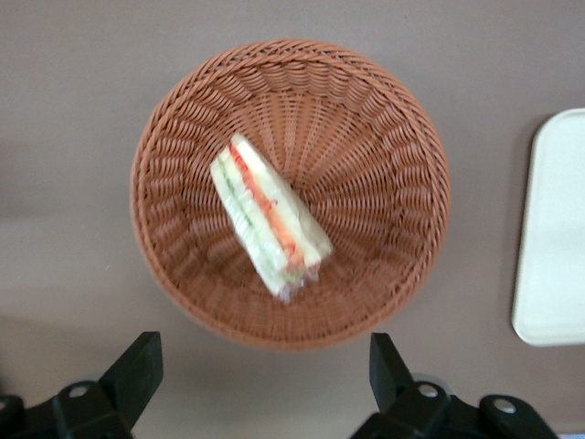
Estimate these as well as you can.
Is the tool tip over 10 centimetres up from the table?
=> Yes.
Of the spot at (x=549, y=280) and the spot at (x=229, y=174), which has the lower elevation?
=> The spot at (x=549, y=280).
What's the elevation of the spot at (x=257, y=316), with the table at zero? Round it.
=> About 3 centimetres.
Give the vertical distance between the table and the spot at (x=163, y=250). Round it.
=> About 4 centimetres.
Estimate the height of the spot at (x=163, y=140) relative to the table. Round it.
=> About 5 centimetres.
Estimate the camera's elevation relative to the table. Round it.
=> About 37 centimetres.
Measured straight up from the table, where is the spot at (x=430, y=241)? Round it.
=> About 6 centimetres.
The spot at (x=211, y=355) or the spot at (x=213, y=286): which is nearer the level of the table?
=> The spot at (x=211, y=355).
